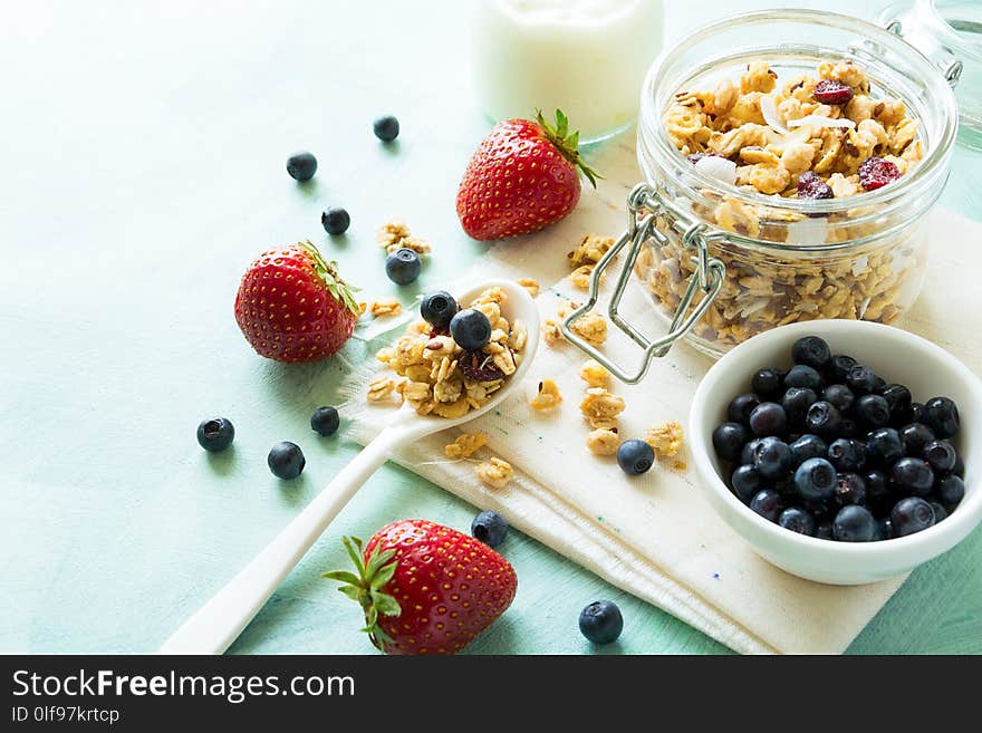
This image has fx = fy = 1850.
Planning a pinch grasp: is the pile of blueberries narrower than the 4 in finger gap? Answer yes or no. Yes.
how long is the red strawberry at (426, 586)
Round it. Roughly 2 in.
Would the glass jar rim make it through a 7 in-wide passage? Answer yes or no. Yes.
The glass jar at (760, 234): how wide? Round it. Roughly 4 in.
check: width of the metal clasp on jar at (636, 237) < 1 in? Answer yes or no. No.
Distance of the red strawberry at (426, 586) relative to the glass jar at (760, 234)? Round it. Roughly 6 in.
